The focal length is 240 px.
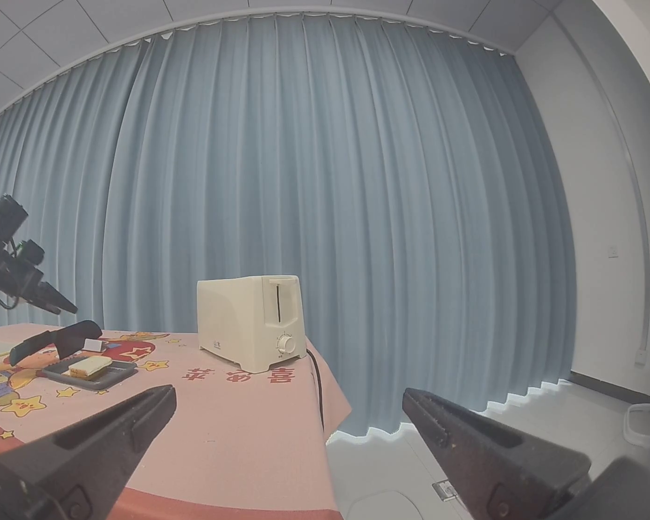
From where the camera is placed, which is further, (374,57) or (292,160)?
(374,57)

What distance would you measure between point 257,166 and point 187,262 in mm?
631

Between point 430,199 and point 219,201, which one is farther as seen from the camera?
point 430,199

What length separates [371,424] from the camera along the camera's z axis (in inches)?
47.13

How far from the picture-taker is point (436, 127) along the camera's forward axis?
1.374 meters

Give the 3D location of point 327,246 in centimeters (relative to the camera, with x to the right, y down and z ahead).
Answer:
(1.4, -7.0, 123.5)

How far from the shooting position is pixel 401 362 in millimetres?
1232

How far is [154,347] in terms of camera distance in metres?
0.474

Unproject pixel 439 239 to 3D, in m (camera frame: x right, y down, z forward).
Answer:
(0.643, -0.116, 1.313)

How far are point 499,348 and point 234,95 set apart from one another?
2.249 meters

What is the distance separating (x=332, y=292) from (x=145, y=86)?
1.837m

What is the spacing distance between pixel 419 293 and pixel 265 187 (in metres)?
0.988

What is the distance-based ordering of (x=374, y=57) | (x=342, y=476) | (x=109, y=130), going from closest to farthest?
(x=342, y=476)
(x=109, y=130)
(x=374, y=57)

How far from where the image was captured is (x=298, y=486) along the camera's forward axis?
0.452 ft

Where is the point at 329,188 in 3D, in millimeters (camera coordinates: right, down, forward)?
(30, -380, 1281)

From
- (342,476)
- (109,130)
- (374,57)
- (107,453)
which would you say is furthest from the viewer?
(374,57)

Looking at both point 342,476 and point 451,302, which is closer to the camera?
point 342,476

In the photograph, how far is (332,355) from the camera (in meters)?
1.196

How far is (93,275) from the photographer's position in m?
1.006

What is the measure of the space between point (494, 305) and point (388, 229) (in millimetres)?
817

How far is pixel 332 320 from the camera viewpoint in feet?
4.002

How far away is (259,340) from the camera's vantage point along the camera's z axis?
37.1cm

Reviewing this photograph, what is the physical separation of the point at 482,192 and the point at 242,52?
1.783m
